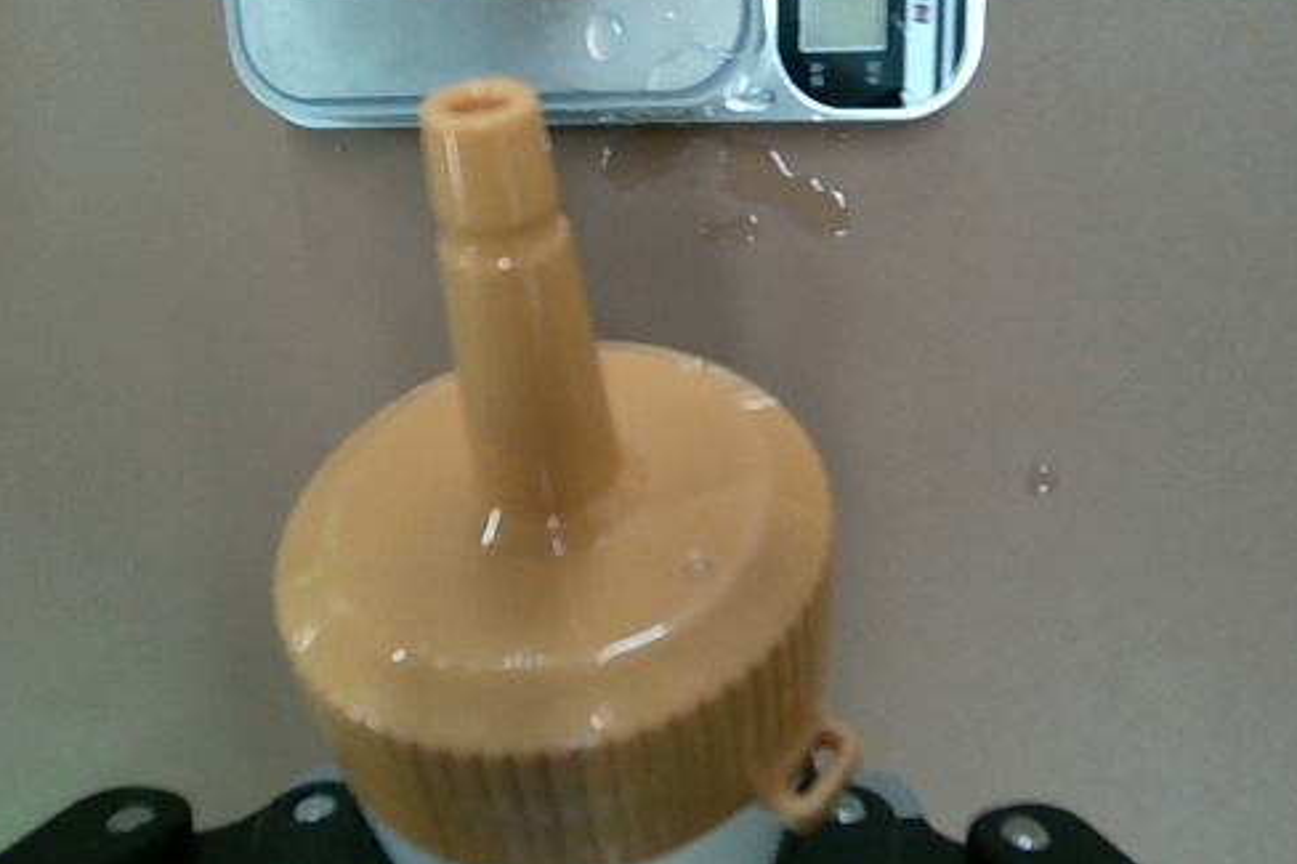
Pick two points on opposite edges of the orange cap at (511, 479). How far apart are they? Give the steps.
True size ≈ 4.9 cm
Endpoints: (297, 504), (810, 446)
Apparent size = √((810 - 297)² + (504 - 446)²) = 516 px
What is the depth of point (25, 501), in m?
0.375
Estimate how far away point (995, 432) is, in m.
0.299
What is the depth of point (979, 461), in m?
0.302
